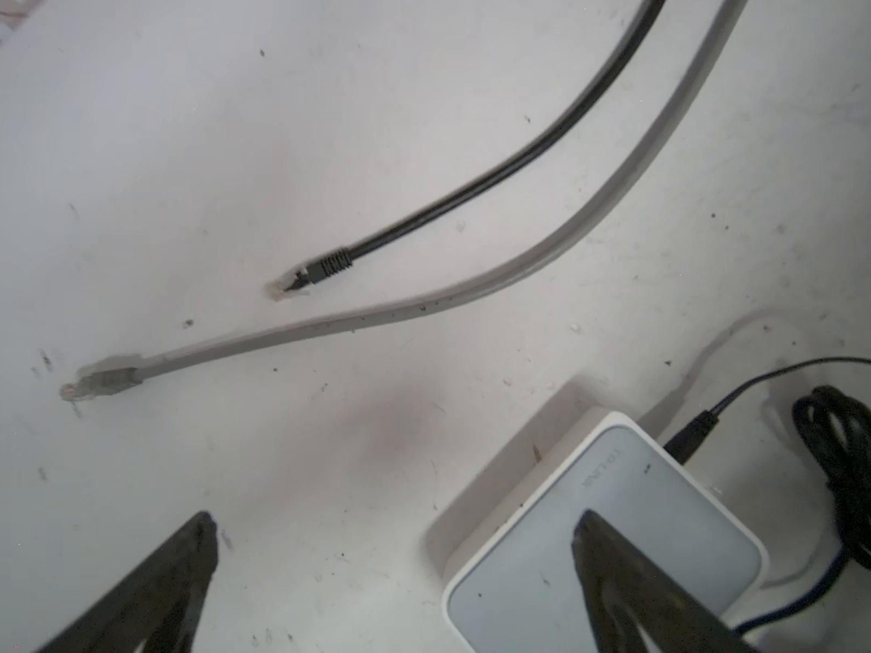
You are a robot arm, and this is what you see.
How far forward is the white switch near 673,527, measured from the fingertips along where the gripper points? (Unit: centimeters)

2.9

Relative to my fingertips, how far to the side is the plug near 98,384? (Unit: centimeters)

left by 15.8

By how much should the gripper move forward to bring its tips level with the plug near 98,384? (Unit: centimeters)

10.5

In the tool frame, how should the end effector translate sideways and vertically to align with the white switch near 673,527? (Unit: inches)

right by 4.3, down by 1.6

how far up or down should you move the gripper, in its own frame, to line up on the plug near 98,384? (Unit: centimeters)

down by 3.2

